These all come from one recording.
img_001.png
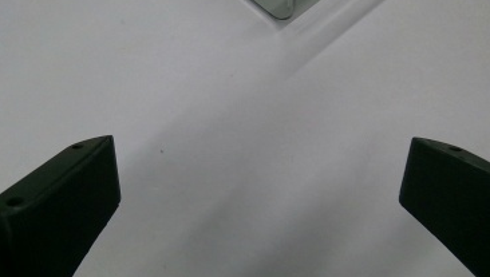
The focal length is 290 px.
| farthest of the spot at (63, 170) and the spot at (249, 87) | The spot at (249, 87) |
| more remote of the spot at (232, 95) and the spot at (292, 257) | The spot at (232, 95) |
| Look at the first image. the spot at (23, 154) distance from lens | 14.9 cm |
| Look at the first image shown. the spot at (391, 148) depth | 13.7 cm |
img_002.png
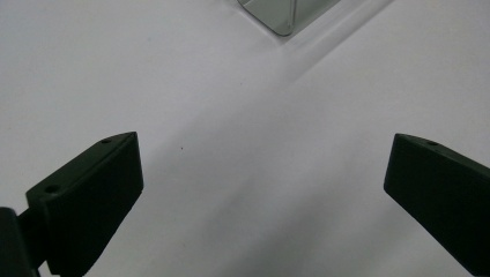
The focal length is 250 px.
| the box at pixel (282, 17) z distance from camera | 17.2 cm |
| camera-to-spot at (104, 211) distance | 7.0 cm |
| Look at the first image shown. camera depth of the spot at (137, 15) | 17.7 cm |
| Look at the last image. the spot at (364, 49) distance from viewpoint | 15.8 cm |
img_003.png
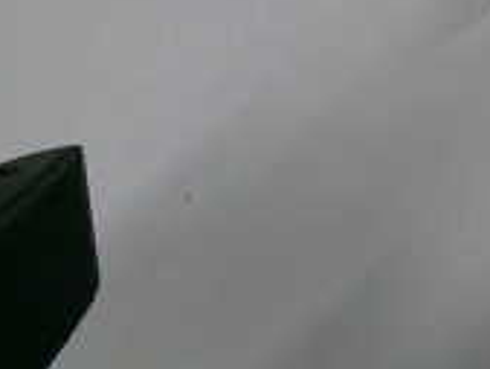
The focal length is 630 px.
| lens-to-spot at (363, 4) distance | 16.0 cm |
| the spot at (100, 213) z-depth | 16.0 cm |
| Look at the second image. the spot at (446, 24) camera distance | 15.8 cm |
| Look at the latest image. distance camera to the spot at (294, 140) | 15.2 cm |
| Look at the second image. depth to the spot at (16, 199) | 14.7 cm |
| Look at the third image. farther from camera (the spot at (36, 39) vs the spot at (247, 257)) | The spot at (36, 39) |
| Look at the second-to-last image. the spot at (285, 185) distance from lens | 13.4 cm |
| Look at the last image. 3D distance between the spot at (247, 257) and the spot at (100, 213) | 3.9 cm |
